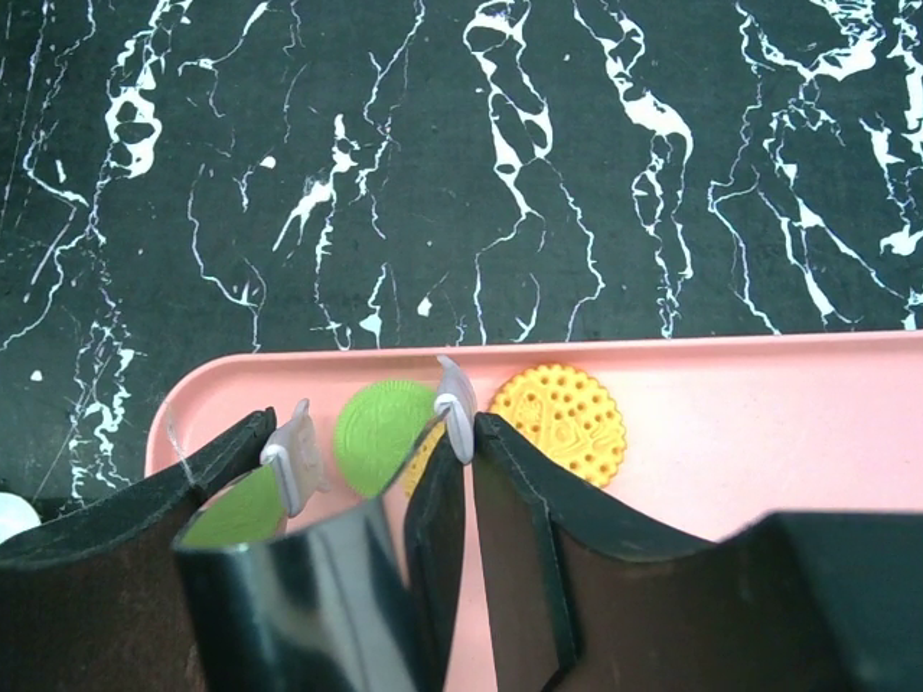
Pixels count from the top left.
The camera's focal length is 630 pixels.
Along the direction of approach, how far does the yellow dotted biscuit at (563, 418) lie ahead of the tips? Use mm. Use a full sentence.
Along where the gripper points, the separation between its tips and the yellow dotted biscuit at (563, 418) is 36 mm.

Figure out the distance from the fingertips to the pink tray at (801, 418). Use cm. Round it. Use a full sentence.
The Euclidean distance from the gripper fingertips to the pink tray at (801, 418) is 16 cm.

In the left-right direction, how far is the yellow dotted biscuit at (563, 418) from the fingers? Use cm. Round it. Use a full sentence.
The horizontal offset in the image from the tool tip to the yellow dotted biscuit at (563, 418) is 6 cm to the right.

